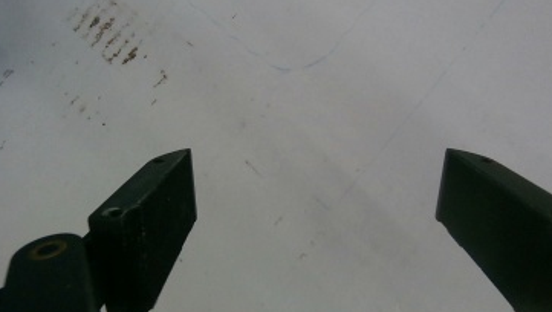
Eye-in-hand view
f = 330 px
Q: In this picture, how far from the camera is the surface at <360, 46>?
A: 23.4 cm from the camera.
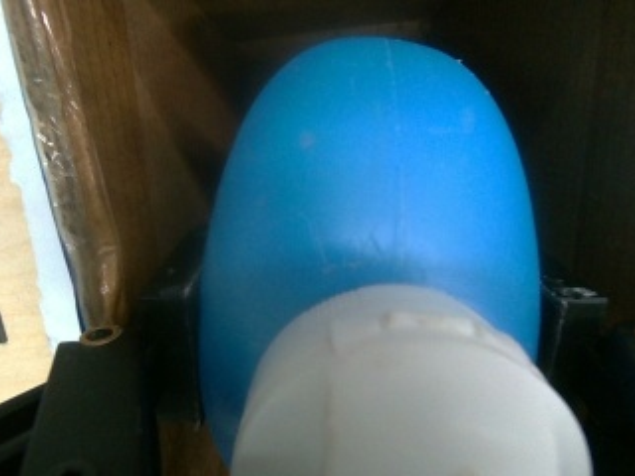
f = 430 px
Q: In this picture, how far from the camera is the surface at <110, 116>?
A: 7.3 cm from the camera.
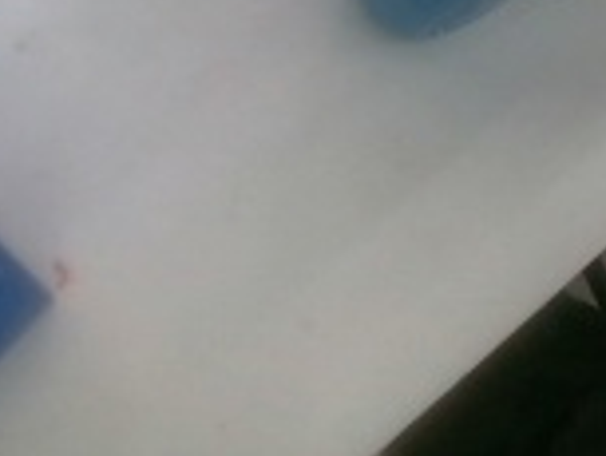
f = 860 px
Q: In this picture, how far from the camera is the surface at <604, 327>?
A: 53.8 cm from the camera.
